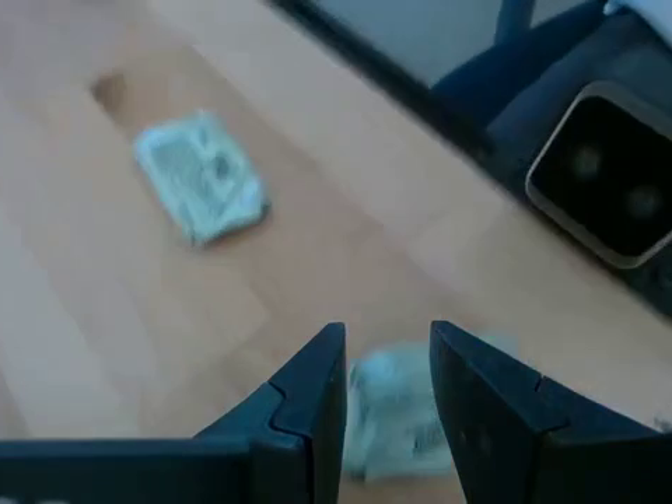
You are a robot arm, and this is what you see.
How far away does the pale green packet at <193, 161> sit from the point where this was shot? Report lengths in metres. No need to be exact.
0.17 metres
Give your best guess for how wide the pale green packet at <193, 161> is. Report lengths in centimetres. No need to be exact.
4 centimetres
